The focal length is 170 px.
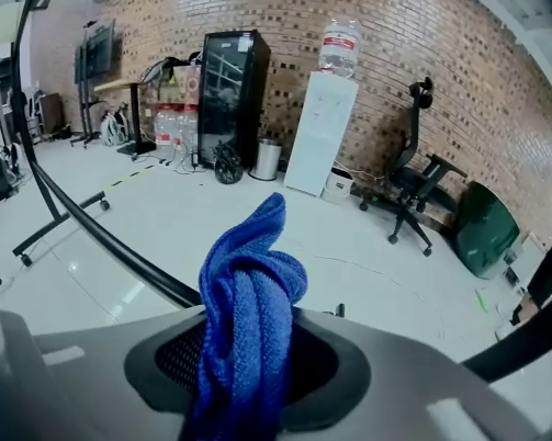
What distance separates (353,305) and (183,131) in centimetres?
154.3

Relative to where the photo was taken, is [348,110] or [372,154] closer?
[348,110]

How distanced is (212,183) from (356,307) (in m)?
1.075

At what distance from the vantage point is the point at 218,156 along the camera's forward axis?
3.554 feet

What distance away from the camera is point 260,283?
7.8 cm

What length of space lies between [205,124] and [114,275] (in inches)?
44.55

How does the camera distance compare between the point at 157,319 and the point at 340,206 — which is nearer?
the point at 157,319

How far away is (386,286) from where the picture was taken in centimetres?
71.7

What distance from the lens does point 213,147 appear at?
45.50 inches

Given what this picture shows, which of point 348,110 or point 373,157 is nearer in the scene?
point 348,110

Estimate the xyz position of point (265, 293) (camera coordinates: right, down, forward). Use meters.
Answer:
(-0.005, 0.034, 0.074)

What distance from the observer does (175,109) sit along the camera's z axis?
107.1cm

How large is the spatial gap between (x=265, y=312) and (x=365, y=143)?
162.7cm

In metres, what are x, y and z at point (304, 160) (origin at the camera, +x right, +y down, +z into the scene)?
(0.205, -0.416, 1.146)

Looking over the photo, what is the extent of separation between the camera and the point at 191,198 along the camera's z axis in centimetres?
89.1

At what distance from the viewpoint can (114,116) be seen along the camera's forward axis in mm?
1321

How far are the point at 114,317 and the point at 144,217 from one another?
50.5 centimetres

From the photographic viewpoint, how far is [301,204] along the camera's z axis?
1126mm

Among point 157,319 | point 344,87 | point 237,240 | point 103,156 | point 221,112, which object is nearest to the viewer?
point 157,319

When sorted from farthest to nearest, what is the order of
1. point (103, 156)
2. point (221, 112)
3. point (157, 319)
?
point (103, 156), point (221, 112), point (157, 319)

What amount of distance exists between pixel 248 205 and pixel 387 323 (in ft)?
2.917

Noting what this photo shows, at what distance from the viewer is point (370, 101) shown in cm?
113.1

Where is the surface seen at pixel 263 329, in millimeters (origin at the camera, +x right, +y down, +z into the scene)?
(-4, 49, 67)
